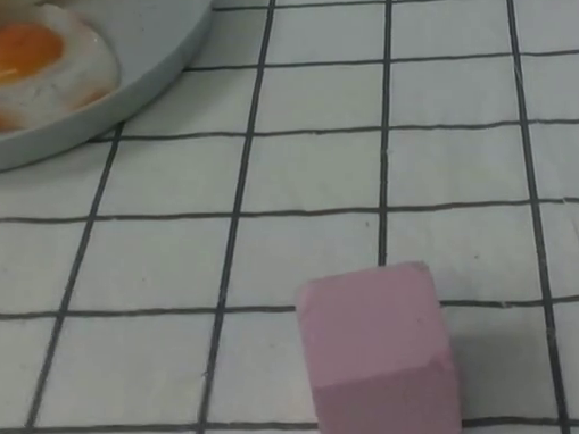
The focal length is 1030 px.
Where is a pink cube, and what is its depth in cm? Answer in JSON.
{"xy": [372, 323], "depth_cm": 24.7}
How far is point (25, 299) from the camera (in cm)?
31.4
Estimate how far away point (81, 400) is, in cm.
28.5
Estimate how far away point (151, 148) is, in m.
0.358
